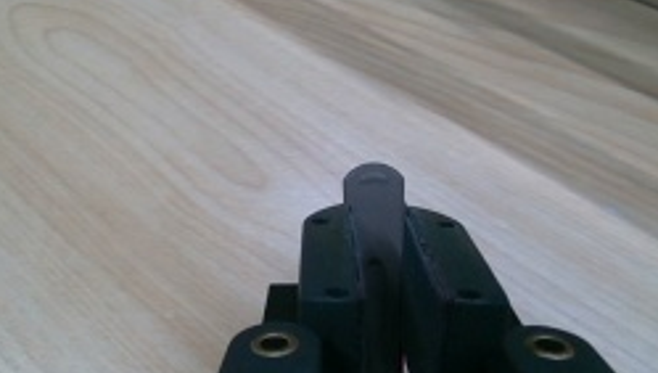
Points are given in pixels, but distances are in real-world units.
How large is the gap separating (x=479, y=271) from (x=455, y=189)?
67 millimetres

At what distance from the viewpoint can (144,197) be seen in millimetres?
151

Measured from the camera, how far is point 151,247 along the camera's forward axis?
14.1 centimetres

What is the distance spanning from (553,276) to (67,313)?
0.112m

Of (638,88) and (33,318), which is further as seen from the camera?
(638,88)

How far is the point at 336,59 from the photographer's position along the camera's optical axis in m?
0.178

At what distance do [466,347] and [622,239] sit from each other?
0.260 ft

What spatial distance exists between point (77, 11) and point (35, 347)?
0.124 m

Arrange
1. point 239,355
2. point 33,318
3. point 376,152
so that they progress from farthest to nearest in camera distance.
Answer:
point 376,152 > point 33,318 > point 239,355

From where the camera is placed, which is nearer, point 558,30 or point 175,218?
point 175,218

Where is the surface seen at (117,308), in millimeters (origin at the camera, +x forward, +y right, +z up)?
(132, -49, -28)

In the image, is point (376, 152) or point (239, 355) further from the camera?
point (376, 152)

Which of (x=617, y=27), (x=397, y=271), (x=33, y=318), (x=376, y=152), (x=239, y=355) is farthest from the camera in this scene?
(x=617, y=27)

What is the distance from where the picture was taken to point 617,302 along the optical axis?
12.4cm

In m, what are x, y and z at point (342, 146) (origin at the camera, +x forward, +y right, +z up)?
(0.157, 0.004, 0.010)

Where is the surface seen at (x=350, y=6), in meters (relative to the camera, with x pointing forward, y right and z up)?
(0.193, 0.007, 0.058)

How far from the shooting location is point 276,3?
0.197 m

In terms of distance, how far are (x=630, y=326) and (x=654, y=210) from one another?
3.3cm

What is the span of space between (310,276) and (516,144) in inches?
3.69

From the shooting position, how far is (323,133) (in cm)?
16.0

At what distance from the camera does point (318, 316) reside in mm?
74

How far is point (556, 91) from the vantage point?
6.46 inches

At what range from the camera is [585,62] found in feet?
0.559
